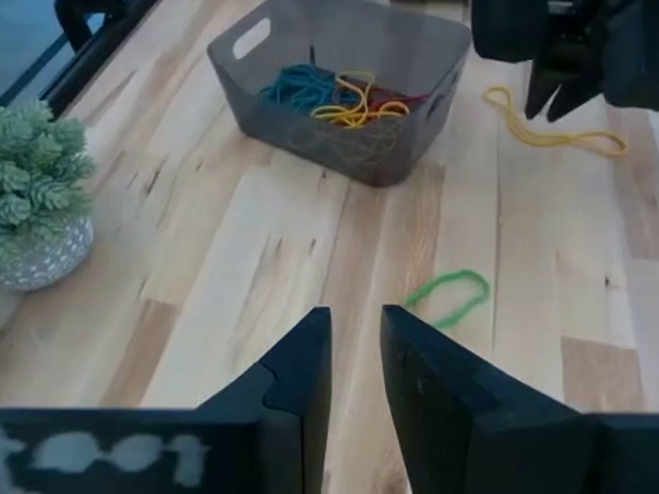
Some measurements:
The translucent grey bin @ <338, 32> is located 0.412 m from the end effector's fingertips.
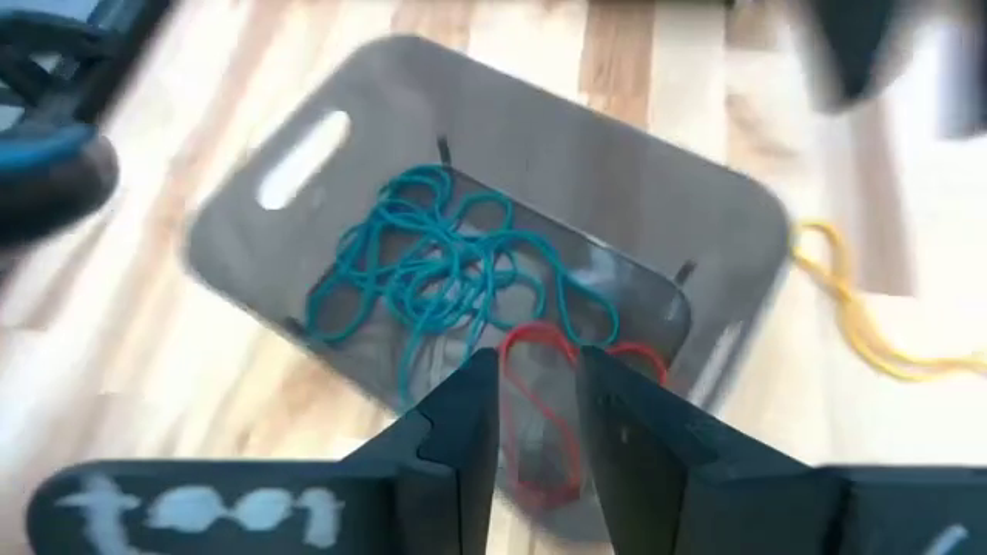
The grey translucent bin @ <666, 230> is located 0.168 m from the end effector's fingertips.
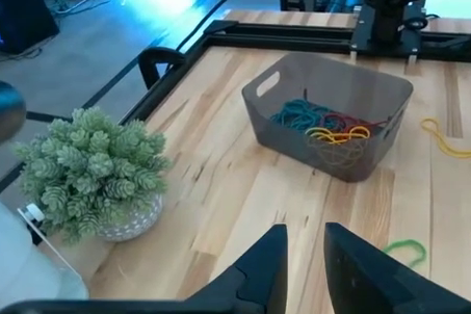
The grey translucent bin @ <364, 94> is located 0.417 m from the end effector's fingertips.
